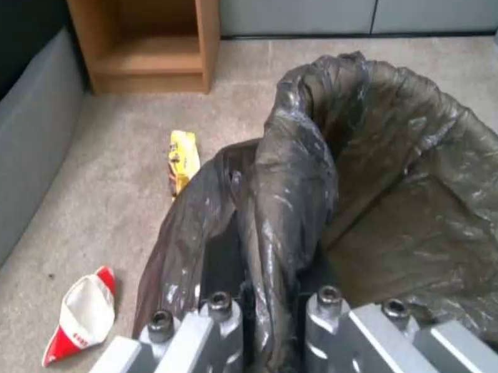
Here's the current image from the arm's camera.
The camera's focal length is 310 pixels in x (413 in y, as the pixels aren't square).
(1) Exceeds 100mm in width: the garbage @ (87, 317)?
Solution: No.
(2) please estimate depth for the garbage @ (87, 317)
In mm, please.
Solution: 512mm.
